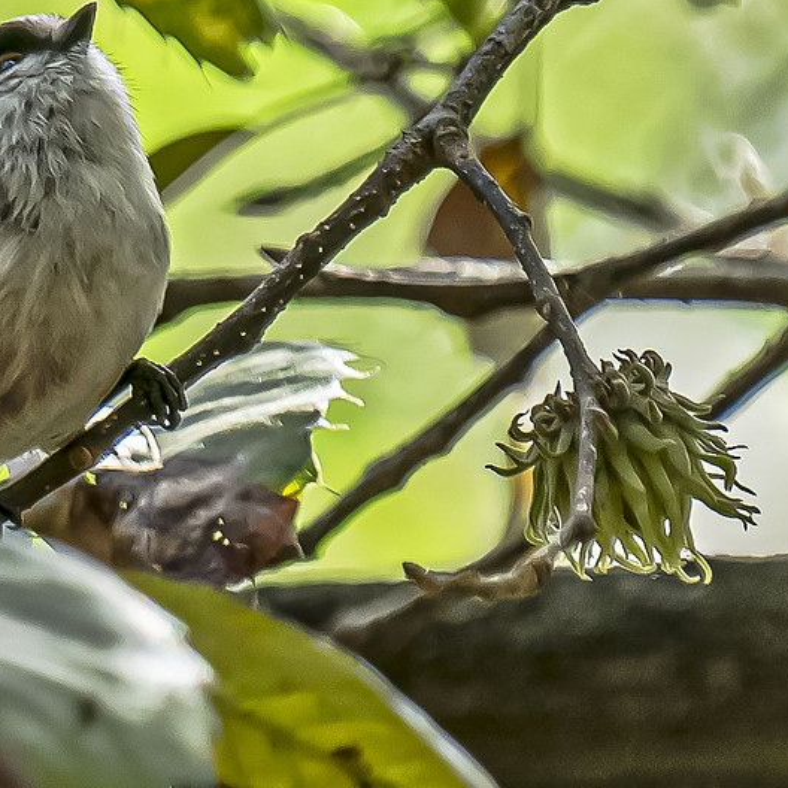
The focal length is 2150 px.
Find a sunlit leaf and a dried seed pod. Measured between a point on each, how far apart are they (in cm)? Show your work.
Sunlit leaf: at (211, 472), depth ≈ 31.7 cm
Dried seed pod: at (630, 469), depth ≈ 26.5 cm
Gap across the image ≈ 5.0 cm
Depth gap = 31.7 - 26.5 = 5.2 cm
Straight-line distance = √(gap across the image² + depth gap²) = √(5.0² + 5.2²) = 7.2 cm
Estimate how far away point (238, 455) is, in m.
0.318
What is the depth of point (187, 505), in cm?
31.3
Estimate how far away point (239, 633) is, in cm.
25.4
